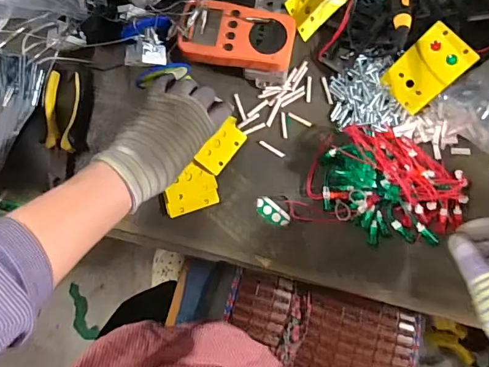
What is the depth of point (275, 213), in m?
0.486
